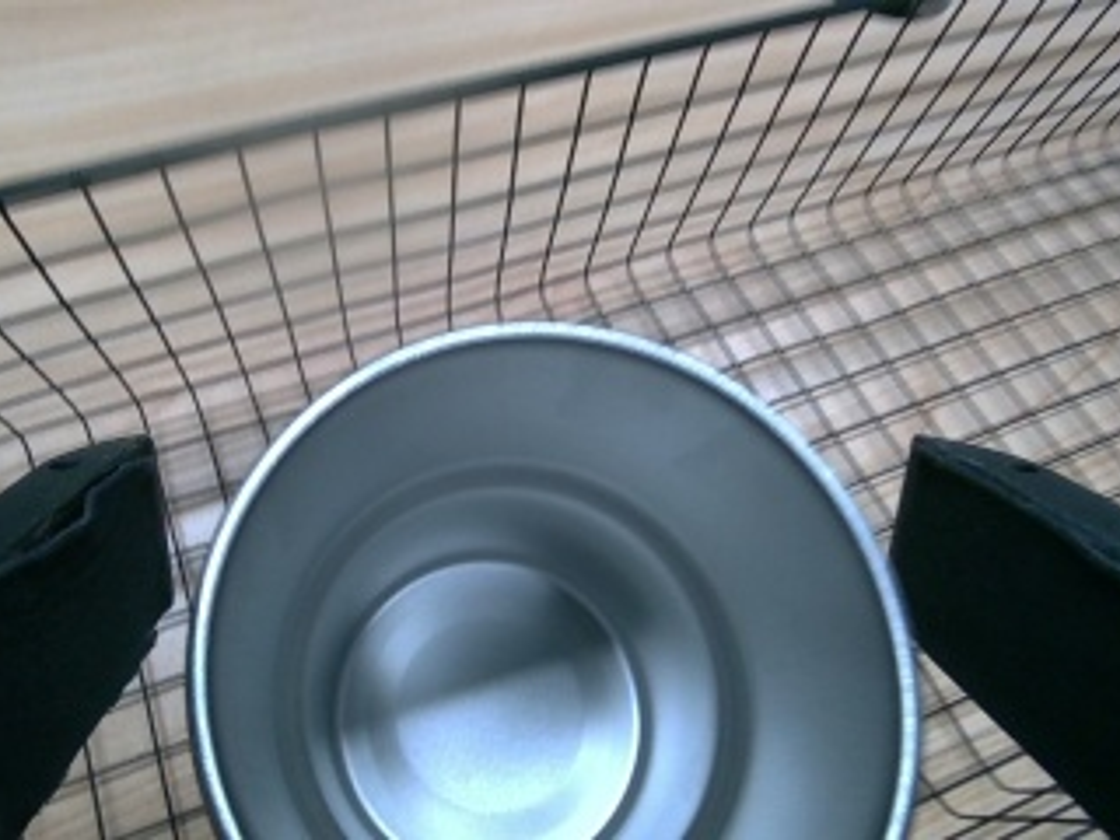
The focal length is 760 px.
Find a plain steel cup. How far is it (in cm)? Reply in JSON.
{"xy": [558, 687], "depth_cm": 14.8}
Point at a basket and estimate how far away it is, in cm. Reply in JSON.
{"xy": [852, 197], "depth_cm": 22.3}
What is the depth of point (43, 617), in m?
0.065
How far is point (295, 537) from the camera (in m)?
0.104
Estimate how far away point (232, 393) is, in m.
0.186
